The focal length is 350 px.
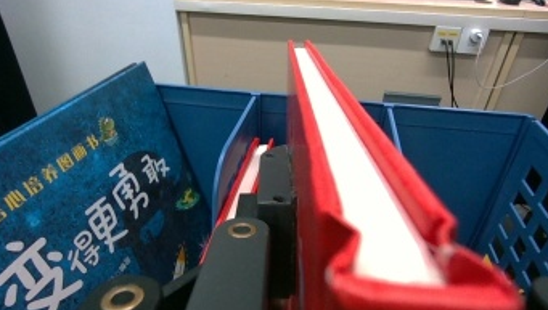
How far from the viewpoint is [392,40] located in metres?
1.228

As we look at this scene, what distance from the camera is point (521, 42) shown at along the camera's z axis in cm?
116.5

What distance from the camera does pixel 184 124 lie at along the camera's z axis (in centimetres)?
24.6

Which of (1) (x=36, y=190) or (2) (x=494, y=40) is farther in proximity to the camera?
(2) (x=494, y=40)

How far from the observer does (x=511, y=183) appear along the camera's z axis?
21.2 cm

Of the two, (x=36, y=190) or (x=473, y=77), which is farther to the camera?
(x=473, y=77)

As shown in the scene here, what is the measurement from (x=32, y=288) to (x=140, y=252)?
65 mm

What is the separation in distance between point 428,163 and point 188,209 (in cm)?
17.1

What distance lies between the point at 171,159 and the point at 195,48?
1.243 m

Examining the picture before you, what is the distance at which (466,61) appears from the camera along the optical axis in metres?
1.218

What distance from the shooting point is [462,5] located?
1172mm

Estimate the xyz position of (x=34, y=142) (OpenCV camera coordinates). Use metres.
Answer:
(-0.105, -0.006, 0.153)

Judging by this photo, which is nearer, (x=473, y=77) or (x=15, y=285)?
(x=15, y=285)

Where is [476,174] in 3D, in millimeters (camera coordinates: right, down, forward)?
(132, 13, 225)

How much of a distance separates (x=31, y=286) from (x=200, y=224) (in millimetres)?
131

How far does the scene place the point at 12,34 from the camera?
4.756 ft

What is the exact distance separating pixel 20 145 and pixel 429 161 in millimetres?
223

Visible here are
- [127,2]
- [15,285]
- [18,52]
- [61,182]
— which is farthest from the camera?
[18,52]

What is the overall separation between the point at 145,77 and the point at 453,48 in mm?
1237

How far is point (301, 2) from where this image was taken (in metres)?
1.217

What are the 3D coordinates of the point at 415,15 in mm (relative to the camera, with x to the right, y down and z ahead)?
(476, -471, 1159)

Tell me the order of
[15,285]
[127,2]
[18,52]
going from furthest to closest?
[18,52]
[127,2]
[15,285]

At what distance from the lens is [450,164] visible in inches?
8.83
